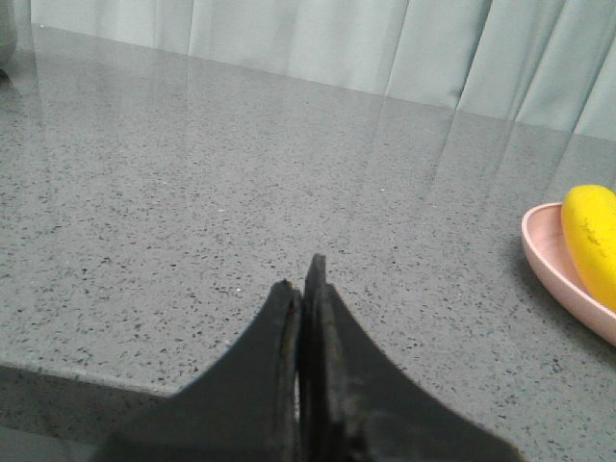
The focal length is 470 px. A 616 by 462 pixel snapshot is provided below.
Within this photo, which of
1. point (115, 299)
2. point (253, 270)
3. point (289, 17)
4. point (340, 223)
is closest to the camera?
point (115, 299)

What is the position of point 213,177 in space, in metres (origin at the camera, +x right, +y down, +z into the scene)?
(-0.074, -0.025, 0.365)

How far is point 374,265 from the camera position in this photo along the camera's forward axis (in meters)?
0.291

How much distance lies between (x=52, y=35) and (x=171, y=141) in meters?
0.451

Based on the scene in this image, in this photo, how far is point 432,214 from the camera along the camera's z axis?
1.230 feet

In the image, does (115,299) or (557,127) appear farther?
(557,127)

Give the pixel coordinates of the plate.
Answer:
(549, 260)

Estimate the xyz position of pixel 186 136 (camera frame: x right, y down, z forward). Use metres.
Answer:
(-0.113, -0.068, 0.436)

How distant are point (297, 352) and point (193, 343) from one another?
11.3 centimetres

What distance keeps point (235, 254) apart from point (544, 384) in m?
0.171

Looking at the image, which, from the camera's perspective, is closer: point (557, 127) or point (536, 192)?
point (536, 192)

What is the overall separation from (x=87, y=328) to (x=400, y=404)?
0.175 metres

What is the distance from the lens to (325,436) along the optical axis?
0.233ft

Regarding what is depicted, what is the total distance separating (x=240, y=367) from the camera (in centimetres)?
7.7

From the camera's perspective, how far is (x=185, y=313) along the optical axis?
223 mm

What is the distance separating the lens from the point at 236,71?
0.725 m

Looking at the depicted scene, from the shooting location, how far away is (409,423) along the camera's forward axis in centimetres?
6.2

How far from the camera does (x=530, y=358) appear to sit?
0.237 meters
